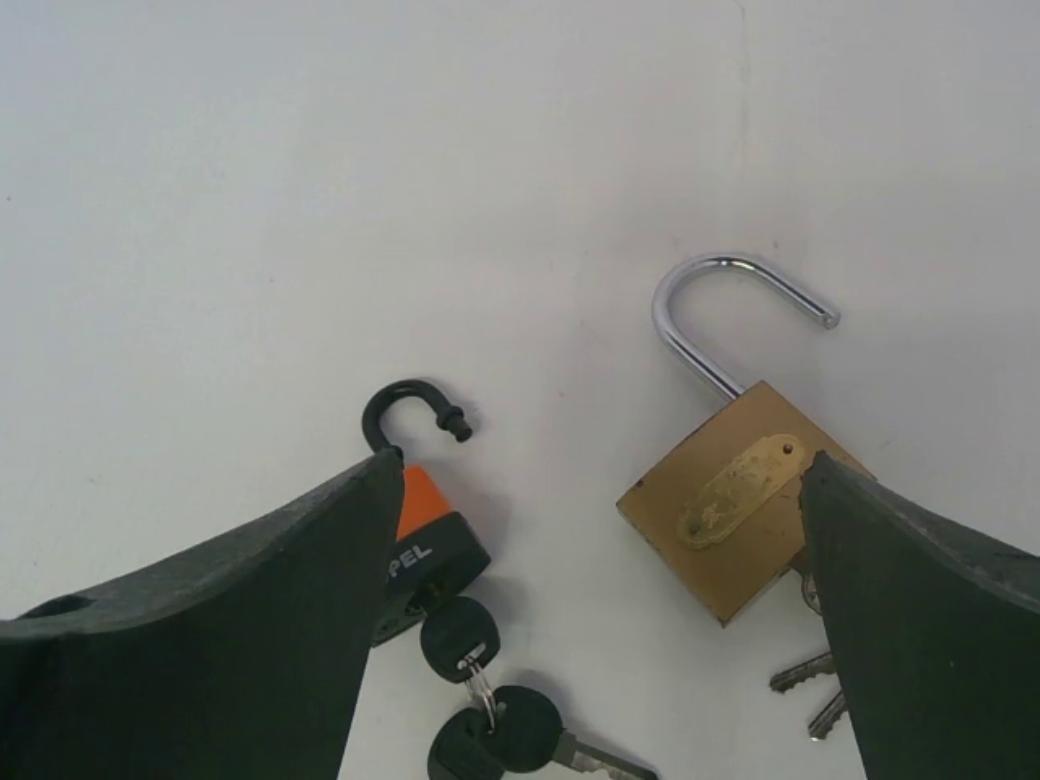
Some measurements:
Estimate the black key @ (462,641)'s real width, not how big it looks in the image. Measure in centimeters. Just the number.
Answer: 2.2
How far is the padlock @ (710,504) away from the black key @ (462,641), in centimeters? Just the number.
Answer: 8.6
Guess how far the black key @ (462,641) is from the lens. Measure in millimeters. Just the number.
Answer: 207
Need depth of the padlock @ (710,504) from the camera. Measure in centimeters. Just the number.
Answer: 22.0
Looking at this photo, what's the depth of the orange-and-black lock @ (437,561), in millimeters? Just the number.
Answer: 213
